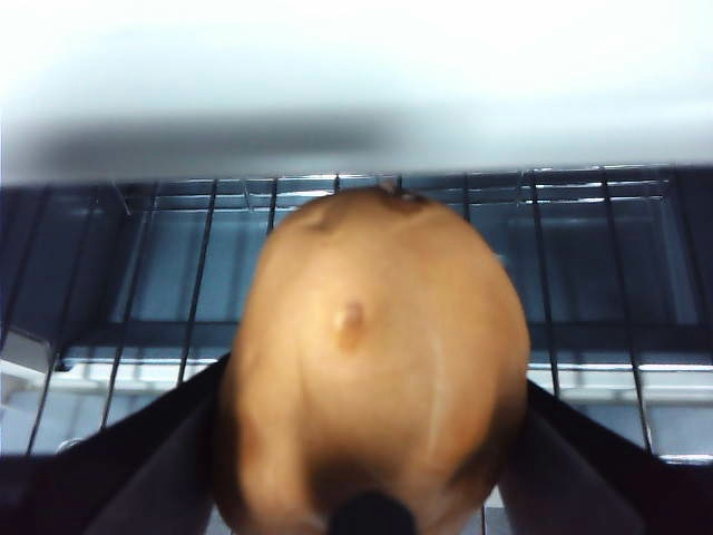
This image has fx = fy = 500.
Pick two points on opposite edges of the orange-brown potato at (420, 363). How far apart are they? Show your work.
Physical size ≈ 5.4 cm
Edge pixels: (231, 358), (525, 367)
Size in pixels = √((525 − 231)² + (367 − 358)²) = 294 px
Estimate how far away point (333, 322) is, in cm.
7.6
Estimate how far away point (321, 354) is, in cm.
7.6
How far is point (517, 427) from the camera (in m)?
0.10
